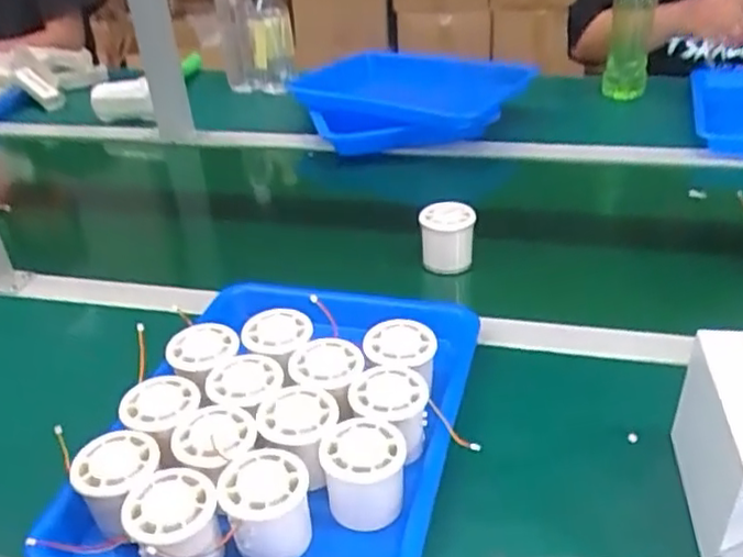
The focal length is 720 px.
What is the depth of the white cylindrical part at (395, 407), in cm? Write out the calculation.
Opposite edges: (407, 367), (407, 464)
True size ≈ 7.3 cm
Size in the image = 464 - 367 = 97 px
Depth = focal length × true size / size in the image = 720 × 7.3 / 97 = 54.2 cm
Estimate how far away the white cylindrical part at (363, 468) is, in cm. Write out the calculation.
Opposite edges: (362, 417), (362, 532)
True size ≈ 8.0 cm
Size in the image = 532 - 417 = 115 px
Depth = focal length × true size / size in the image = 720 × 8.0 / 115 = 50.1 cm
